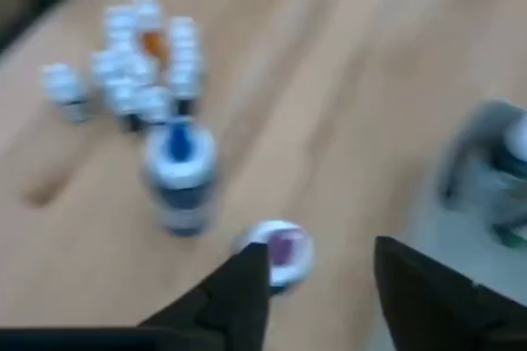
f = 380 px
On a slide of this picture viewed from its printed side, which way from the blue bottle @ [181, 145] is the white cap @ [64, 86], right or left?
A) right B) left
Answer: B)
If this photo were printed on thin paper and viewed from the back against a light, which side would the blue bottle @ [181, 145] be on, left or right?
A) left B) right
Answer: B)
